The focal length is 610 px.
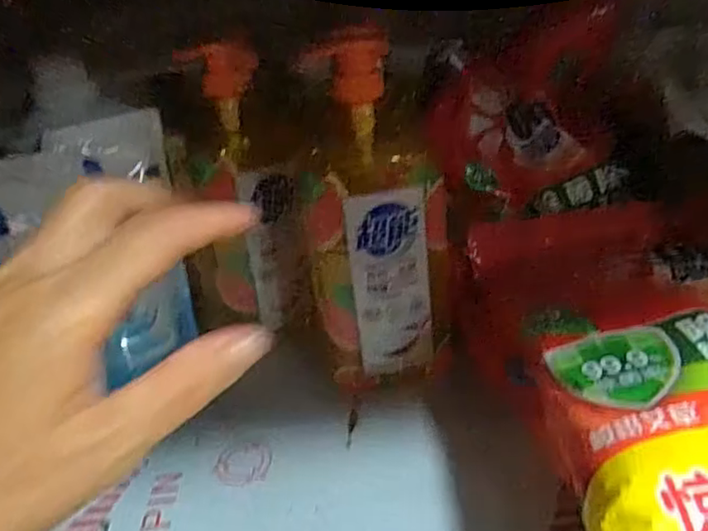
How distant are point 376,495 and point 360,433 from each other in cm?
6.3

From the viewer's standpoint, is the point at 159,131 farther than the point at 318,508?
Yes

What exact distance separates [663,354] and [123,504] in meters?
0.36

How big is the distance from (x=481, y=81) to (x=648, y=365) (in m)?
0.35

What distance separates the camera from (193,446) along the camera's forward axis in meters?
0.46

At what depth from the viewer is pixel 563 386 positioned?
352mm

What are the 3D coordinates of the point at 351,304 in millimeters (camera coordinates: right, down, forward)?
(-2, 30, 468)

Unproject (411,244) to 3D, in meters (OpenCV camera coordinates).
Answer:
(0.042, -0.015, 0.444)

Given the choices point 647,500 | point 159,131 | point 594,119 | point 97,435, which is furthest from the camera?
point 594,119

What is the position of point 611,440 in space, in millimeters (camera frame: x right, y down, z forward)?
(130, 88, 309)

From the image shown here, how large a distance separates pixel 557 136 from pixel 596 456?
1.158 ft

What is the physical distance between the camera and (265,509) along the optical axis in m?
0.40

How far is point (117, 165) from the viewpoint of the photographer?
0.49 m

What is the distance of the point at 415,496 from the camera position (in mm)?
402

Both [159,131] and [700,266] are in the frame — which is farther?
[159,131]

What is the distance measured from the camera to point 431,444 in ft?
1.45

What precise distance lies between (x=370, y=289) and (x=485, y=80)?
0.898 ft

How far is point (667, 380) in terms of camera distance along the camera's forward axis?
0.33m

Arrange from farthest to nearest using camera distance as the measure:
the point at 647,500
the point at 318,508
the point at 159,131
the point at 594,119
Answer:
the point at 594,119
the point at 159,131
the point at 318,508
the point at 647,500

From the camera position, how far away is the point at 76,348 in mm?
172

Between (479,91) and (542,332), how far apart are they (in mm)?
299

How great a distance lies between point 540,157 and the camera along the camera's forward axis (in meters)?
0.58
